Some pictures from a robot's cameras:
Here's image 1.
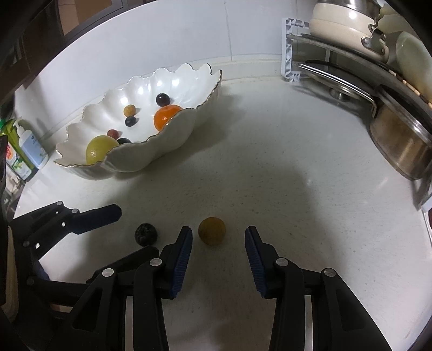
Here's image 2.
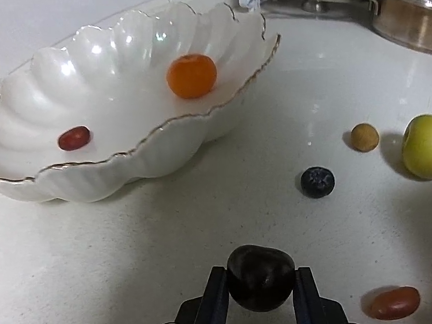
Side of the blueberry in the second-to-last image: left.
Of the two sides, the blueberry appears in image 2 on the right.
